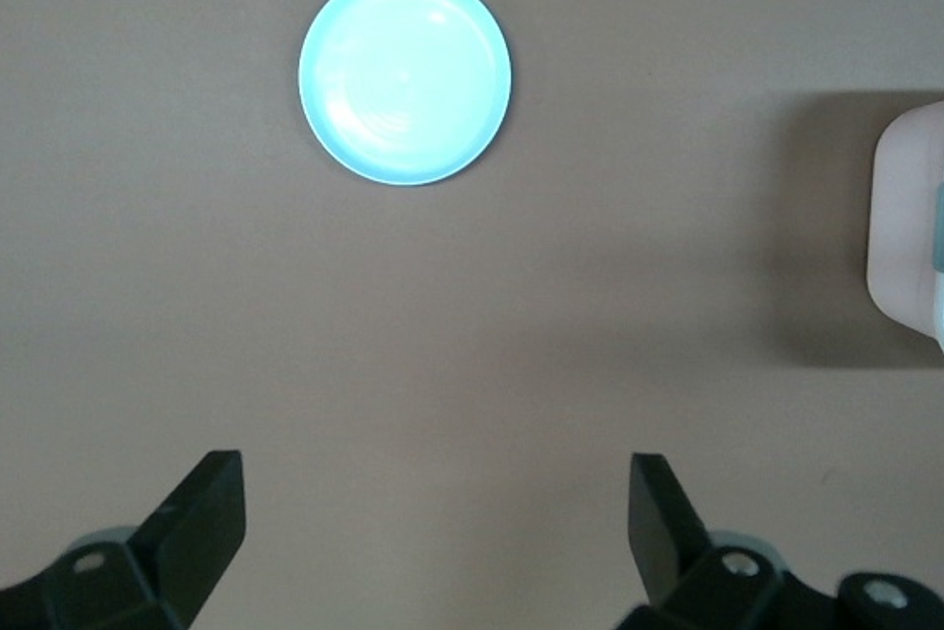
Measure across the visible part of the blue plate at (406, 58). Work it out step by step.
Physical size ~ 18.4 cm
Edge pixels: (300, 77), (510, 77)
Size in the image = 510 - 300 = 210 px
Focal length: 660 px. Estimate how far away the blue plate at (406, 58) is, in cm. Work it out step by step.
Depth = focal length * physical size / size in the image = 660 * 18.4 / 210 = 57.8 cm
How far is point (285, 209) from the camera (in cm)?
60.0
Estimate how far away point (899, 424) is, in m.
0.62
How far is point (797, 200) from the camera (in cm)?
59.9
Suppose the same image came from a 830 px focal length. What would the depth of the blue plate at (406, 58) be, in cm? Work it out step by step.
Depth = focal length * physical size / size in the image = 830 * 18.4 / 210 = 72.7 cm
